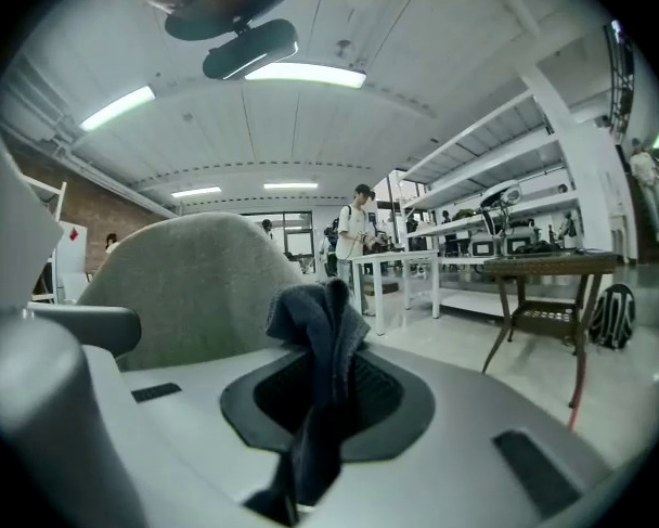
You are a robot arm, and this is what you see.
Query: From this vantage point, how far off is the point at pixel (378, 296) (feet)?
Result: approximately 4.9 ft
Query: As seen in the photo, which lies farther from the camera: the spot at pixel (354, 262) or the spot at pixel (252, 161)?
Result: the spot at pixel (252, 161)
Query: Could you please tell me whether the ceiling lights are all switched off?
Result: No, the ceiling lights are on.
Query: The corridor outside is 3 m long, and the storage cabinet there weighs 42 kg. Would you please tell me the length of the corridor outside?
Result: It is 3 m.
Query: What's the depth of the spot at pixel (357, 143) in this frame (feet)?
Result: approximately 8.7 ft
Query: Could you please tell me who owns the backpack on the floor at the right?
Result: I'm afraid the photo can't tell me who owns that backpack.
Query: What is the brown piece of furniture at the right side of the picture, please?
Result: It is a small brown table.
